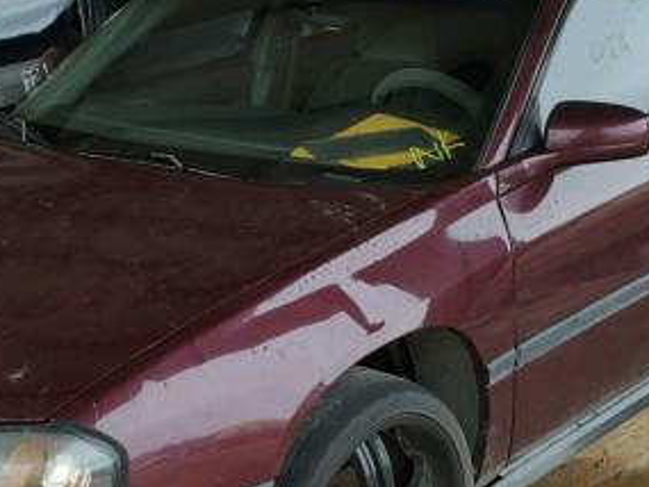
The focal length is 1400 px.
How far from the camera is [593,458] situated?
4.08 m

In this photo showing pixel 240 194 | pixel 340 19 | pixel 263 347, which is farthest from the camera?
pixel 340 19

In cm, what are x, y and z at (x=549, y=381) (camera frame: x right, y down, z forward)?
(51, 31, 321)

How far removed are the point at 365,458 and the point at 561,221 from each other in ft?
2.42

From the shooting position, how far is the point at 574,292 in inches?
126

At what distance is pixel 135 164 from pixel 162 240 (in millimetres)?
461

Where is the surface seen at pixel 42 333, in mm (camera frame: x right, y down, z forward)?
(-497, 158, 2444)

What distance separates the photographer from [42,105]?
12.0 ft

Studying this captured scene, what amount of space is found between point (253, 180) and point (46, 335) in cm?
75

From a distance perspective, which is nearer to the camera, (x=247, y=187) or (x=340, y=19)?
(x=247, y=187)

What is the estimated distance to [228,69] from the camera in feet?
11.7

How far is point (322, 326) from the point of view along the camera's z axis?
2593mm

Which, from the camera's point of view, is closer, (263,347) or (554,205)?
(263,347)

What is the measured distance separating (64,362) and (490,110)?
123 centimetres

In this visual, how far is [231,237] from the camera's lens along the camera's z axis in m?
2.75

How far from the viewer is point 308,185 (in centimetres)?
300

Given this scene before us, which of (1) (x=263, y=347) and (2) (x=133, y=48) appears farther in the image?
(2) (x=133, y=48)

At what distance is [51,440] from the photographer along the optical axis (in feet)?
7.35

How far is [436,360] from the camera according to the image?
3.01m

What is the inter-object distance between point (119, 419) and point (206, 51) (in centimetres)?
157

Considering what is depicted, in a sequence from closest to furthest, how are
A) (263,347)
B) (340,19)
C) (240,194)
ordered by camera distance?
(263,347)
(240,194)
(340,19)

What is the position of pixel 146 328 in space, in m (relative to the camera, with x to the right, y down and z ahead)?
(-0.31, 0.15, 2.44)

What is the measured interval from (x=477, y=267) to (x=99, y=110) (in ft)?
3.75
